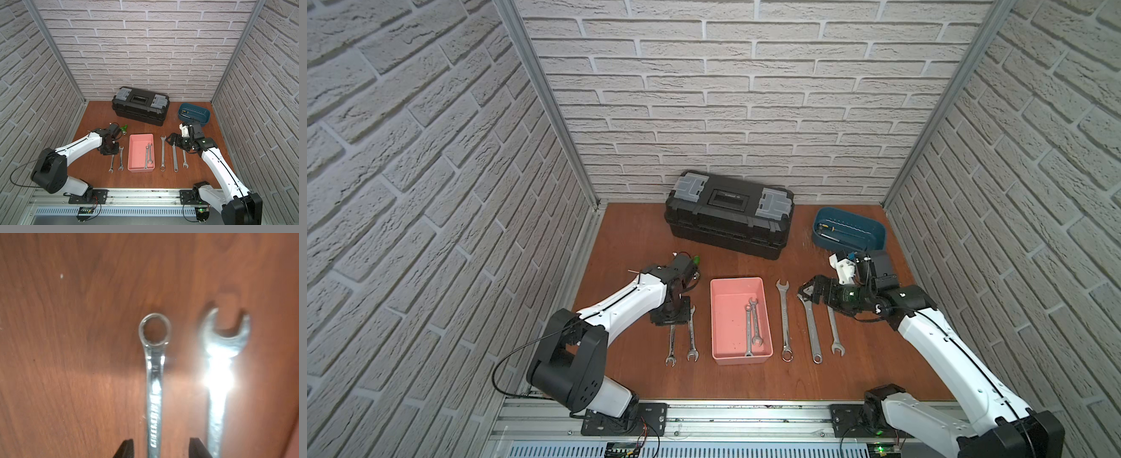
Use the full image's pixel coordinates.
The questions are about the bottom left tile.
1. Which way, and how far, should the hand shift sideways to be centered on the small wrench at pixel [154, 394]?
7 mm to the left
2. For this image, determine the depth of the small wrench at pixel [154, 394].
131 mm
